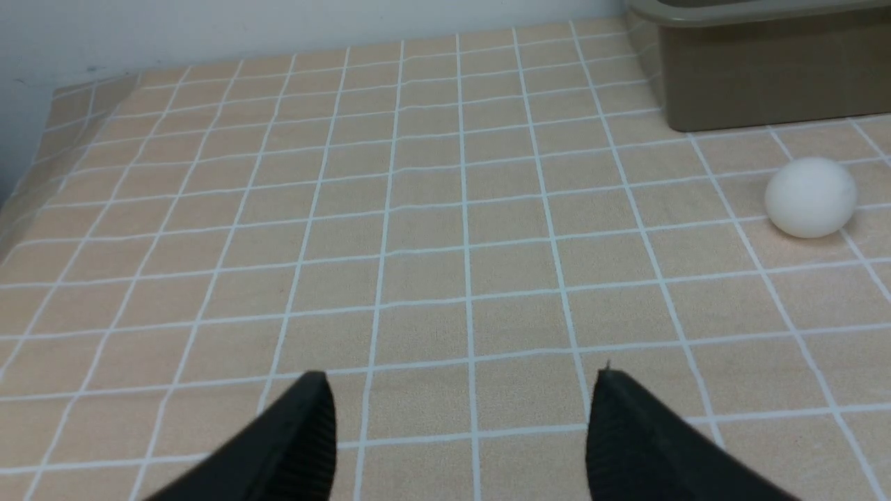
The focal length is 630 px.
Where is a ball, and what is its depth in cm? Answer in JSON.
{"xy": [810, 197], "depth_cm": 30.2}
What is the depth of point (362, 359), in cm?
28.7
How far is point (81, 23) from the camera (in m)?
0.545
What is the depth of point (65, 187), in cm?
43.7
